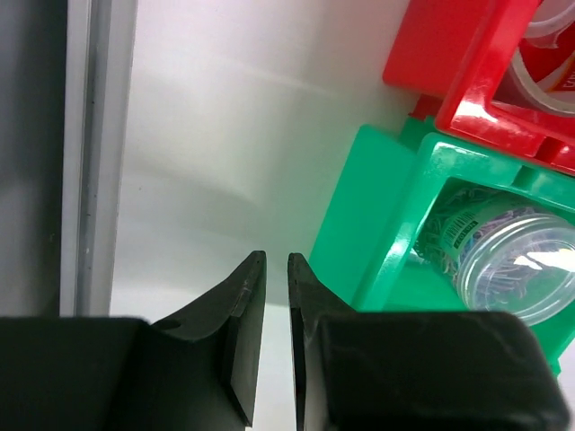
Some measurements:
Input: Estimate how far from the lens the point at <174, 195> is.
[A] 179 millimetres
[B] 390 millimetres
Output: A
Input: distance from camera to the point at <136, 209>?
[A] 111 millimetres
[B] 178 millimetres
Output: B
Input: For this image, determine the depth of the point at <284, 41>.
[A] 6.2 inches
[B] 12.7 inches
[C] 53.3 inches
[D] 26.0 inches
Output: A
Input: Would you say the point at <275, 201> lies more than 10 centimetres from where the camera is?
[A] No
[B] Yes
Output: B
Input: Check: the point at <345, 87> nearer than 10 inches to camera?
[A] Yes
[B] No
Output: A
